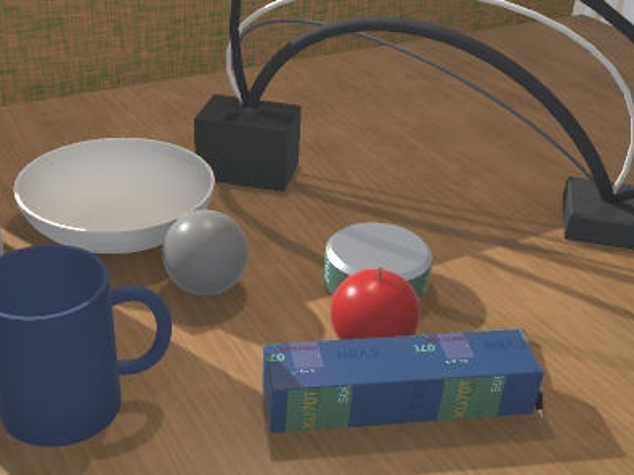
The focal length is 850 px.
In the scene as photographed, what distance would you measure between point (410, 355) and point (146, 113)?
0.516m

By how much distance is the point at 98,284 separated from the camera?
0.536 metres

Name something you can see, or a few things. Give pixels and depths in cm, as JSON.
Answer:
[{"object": "ball", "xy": [204, 252], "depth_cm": 63.0}, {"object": "bowl", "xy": [113, 193], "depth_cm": 78.9}, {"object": "box", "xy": [398, 379], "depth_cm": 54.3}]

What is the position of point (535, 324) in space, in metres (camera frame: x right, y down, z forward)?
(0.169, 0.068, 0.665)

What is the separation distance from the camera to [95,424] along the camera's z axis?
0.532m

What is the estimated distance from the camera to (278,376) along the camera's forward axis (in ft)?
1.766

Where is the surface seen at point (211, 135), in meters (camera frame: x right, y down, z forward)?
(-0.100, -0.095, 0.805)

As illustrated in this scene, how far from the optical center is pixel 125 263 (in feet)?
2.308

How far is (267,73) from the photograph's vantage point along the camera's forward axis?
2.583 feet

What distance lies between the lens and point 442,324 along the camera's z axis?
0.658 metres

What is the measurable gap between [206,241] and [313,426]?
166mm

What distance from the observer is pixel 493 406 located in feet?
1.862

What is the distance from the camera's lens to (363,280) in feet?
1.968
